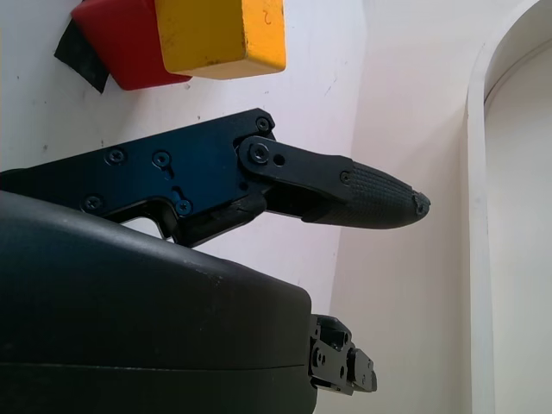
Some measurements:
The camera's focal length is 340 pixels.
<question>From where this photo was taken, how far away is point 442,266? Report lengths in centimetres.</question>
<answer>Approx. 51.9 cm.</answer>
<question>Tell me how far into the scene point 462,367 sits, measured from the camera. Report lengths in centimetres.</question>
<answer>Approx. 44.7 cm.</answer>
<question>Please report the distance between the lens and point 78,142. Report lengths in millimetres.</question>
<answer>Approx. 174 mm.</answer>
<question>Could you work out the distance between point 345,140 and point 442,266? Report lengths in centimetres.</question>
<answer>Approx. 27.4 cm.</answer>
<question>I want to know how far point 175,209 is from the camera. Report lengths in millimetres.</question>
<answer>Approx. 83 mm.</answer>
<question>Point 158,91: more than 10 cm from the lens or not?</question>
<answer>Yes.</answer>
